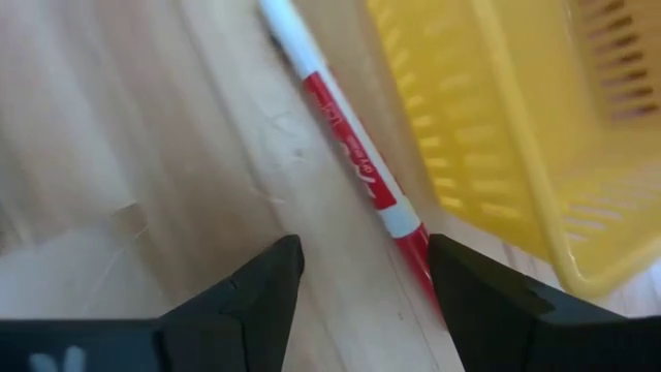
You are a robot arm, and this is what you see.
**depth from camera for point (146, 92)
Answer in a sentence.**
Point (146, 92) lies at roughly 92 mm from the camera.

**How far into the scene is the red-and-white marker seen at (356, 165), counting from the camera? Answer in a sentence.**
The distance between the camera and the red-and-white marker seen at (356, 165) comes out to 107 mm.

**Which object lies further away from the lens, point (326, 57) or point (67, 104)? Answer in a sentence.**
Between point (67, 104) and point (326, 57), the one that lies farther from the camera is point (326, 57).

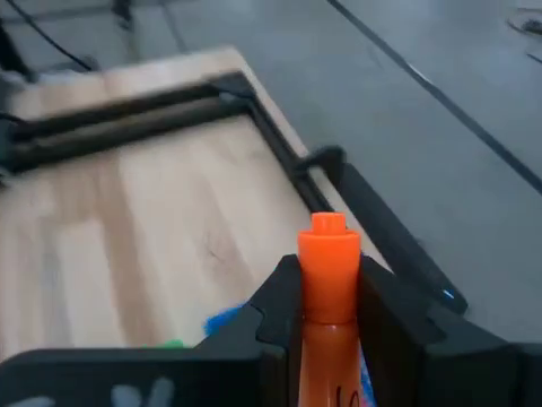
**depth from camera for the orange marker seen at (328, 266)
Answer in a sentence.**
The orange marker seen at (328, 266) lies at roughly 91 mm from the camera.

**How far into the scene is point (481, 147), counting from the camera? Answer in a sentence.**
The distance between the camera and point (481, 147) comes out to 1765 mm.

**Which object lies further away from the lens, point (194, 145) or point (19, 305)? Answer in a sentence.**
Between point (19, 305) and point (194, 145), the one that lies farther from the camera is point (194, 145).

